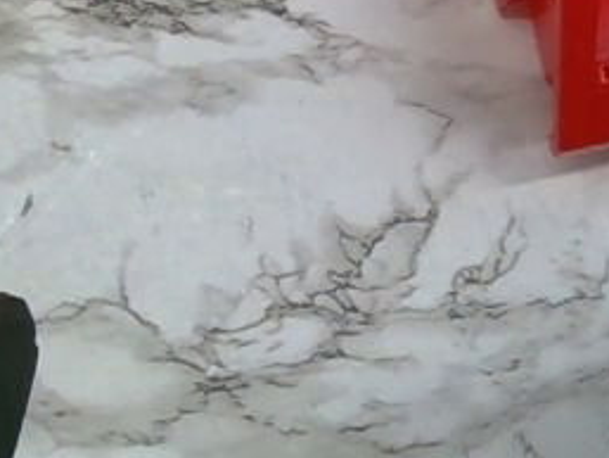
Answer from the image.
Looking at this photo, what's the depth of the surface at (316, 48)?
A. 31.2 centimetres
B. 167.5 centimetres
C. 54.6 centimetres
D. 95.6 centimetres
A.
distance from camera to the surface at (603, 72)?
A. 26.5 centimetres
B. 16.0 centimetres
A.
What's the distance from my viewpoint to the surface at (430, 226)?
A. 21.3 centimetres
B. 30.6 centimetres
B.
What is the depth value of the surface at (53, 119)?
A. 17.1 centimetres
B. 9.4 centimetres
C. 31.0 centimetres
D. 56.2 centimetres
C.
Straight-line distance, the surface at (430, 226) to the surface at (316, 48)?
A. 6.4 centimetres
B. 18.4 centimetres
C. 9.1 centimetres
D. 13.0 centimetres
A.
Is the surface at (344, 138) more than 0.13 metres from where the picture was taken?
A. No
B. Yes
B.
